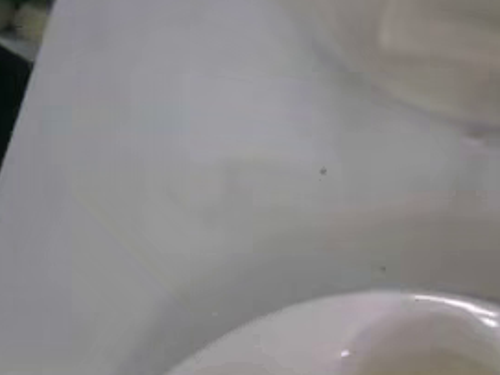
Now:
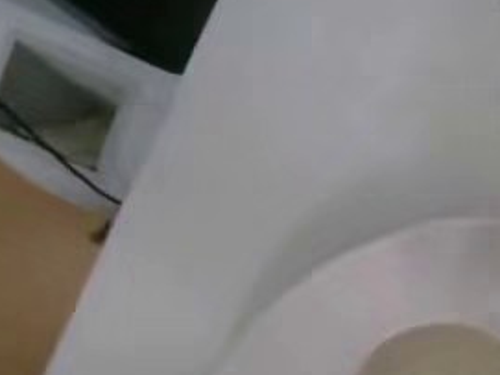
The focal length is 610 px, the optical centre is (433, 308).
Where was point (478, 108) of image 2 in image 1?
[302, 190]
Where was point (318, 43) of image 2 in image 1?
[127, 160]
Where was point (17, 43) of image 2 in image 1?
out of view
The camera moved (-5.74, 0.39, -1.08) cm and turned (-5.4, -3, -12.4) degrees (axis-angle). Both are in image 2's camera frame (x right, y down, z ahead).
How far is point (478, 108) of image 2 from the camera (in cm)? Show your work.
In image 1: (302, 190)
Lens distortion: small
Corrected for the turn = (302, 190) rotated by (5.4, 3, 12.4) degrees = (367, 108)
Parallax in x = 367 − 478 = -111 px
Pixels from centre = 367 − 433 = -66 px
Depth = (focal length × move right − pixels from centre × move ahead) / parallax = (610 × (-5.74) − (-66) × (-1.08)) / (-111) = (-3501.4 − 71.28) / (-111) = -3572.68 / (-111) = 32.2 cm
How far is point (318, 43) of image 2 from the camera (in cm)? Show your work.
In image 1: (127, 160)
Lens distortion: small
Corrected for the turn = (127, 160) rotated by (5.4, 3, 12.4) degrees = (202, 42)
Parallax in x = 202 − 318 = -116 px
Pixels from centre = 202 − 433 = -231 px
Depth = (focal length × move right − pixels from centre × move ahead) / parallax = (610 × (-5.74) − (-231) × (-1.08)) / (-116) = (-3501.4 − 249.48) / (-116) = -3750.88 / (-116) = 32.3 cm
